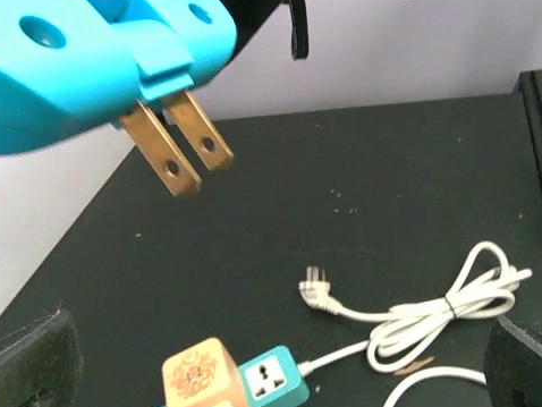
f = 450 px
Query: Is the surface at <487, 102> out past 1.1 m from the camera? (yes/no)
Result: No
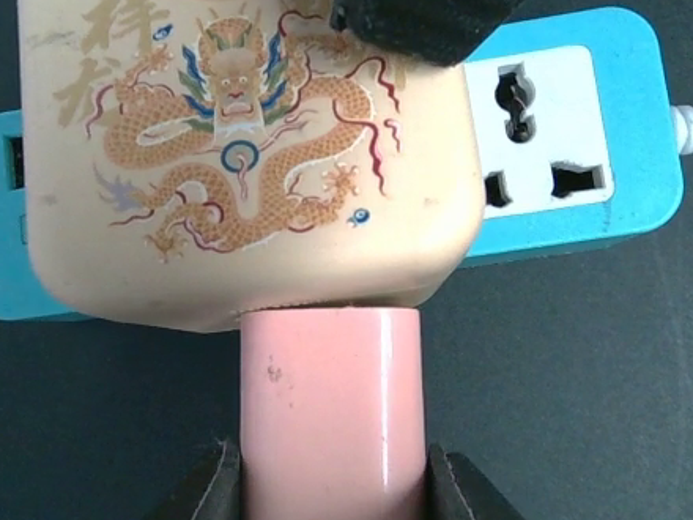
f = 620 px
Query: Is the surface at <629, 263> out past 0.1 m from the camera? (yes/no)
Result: Yes
